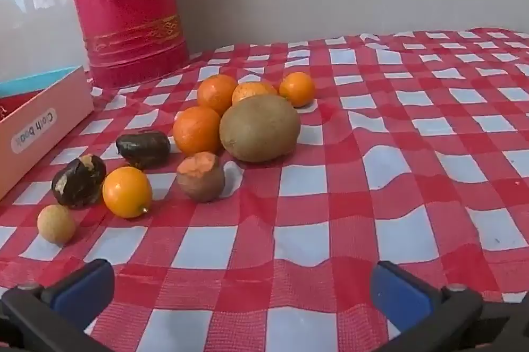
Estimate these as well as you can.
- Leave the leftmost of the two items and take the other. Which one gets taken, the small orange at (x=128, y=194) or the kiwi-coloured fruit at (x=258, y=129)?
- The kiwi-coloured fruit
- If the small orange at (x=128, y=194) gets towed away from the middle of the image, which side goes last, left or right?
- Right
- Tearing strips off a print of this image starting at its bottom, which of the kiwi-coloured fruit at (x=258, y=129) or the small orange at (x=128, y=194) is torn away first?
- The small orange
